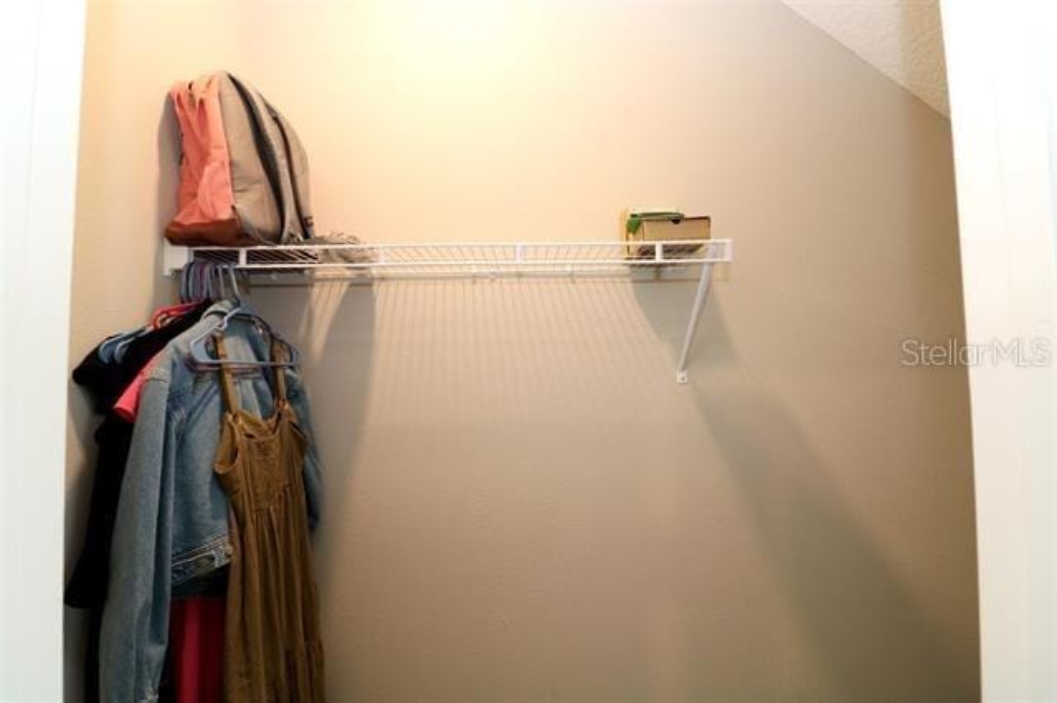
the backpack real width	1.1 feet
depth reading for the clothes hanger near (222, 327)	4.1 feet
